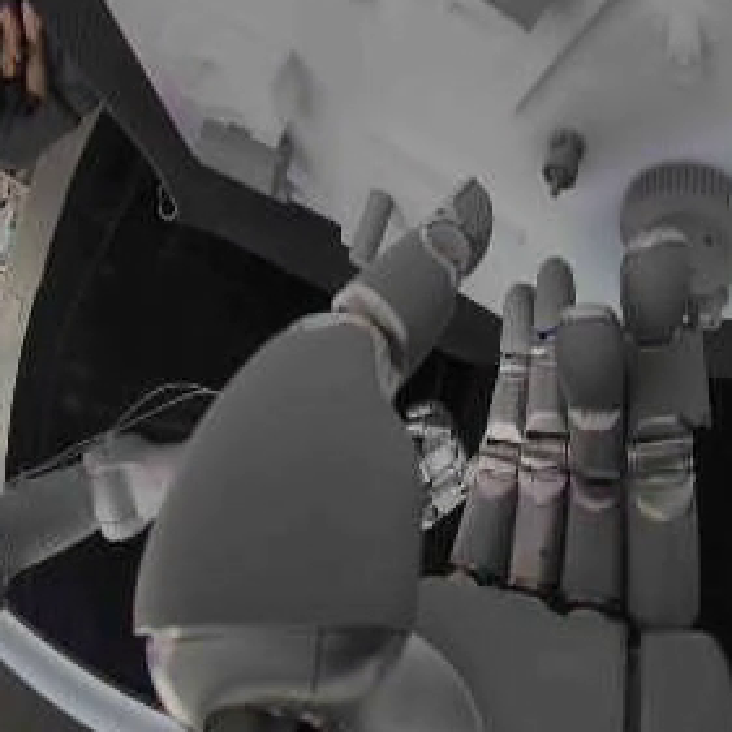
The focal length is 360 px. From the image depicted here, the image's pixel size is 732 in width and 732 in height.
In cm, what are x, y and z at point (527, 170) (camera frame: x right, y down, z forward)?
(6.9, -7.1, 13.7)

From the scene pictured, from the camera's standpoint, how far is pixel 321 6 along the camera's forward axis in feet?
0.355

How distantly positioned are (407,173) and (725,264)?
0.161 metres

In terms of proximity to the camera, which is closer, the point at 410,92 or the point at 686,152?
the point at 686,152

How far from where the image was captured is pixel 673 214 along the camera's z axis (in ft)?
0.299

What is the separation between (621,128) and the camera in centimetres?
9.0

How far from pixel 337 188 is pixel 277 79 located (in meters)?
0.107

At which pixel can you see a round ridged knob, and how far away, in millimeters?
[689,227], 89 millimeters

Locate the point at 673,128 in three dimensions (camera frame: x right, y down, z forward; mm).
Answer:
(95, -64, 75)

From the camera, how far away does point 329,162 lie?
8.61 inches

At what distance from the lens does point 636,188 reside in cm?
10.2

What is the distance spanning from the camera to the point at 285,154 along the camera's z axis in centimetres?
21.5

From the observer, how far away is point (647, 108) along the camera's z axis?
7.6 cm

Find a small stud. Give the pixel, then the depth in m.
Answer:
(563, 160), 0.107 m

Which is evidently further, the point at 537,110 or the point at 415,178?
the point at 415,178

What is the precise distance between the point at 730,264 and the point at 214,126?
28.2 cm

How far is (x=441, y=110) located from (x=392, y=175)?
0.066 m

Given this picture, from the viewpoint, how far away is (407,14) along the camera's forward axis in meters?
0.095

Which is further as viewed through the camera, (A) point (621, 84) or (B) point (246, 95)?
(B) point (246, 95)
